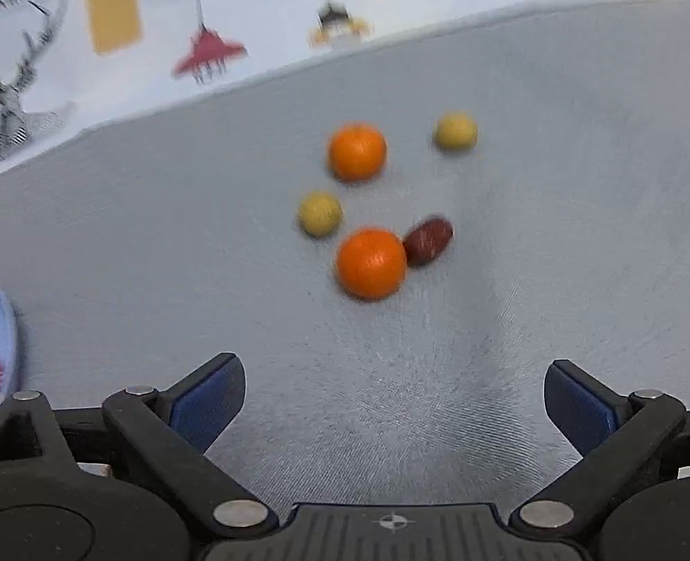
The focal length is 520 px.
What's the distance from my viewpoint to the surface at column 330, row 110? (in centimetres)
The camera is 38.3 centimetres from the surface at column 330, row 110.

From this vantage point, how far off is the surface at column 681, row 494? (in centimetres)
Somewhere near 5.4 centimetres.

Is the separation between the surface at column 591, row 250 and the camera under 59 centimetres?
yes

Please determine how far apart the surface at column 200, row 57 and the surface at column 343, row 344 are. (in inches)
Looks like 14.6 inches.

